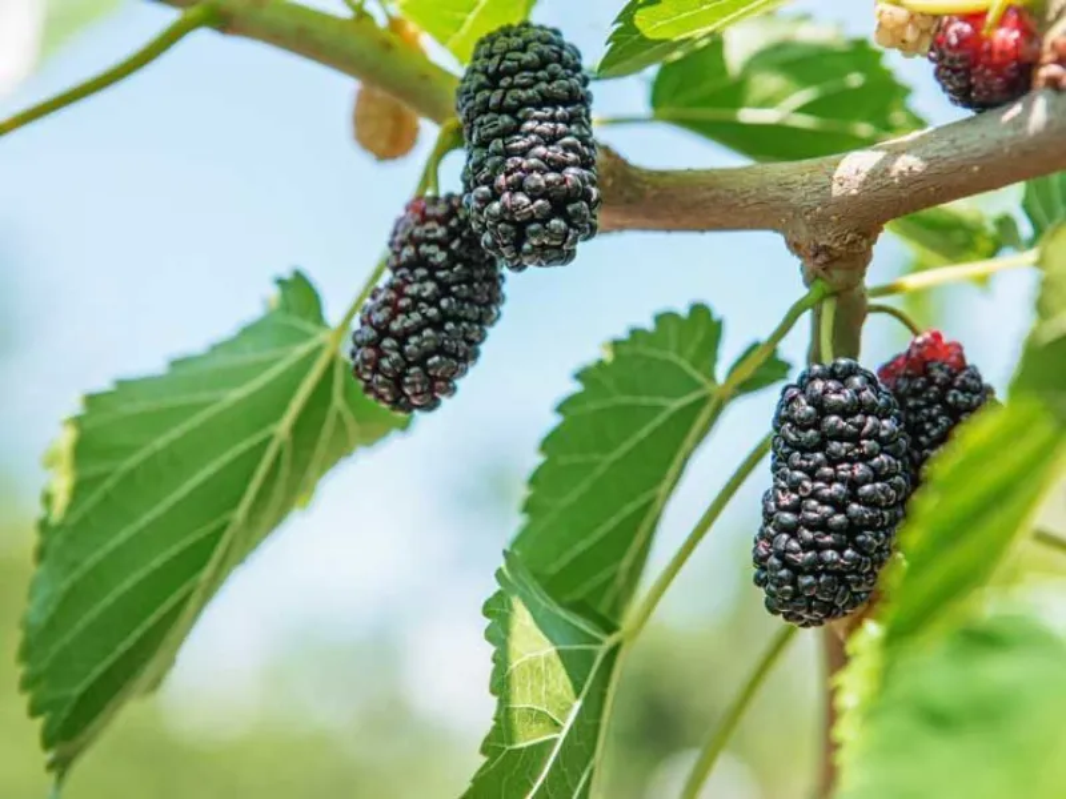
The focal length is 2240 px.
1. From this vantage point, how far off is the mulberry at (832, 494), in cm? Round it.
About 21 cm.
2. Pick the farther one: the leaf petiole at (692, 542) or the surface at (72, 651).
The surface at (72, 651).
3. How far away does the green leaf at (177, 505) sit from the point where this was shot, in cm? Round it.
About 28 cm.
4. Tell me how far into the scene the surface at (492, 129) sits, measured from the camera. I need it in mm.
About 223 mm.
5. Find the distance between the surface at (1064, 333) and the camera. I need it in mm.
About 169 mm.
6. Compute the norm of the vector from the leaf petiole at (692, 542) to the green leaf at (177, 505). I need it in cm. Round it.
About 8 cm.
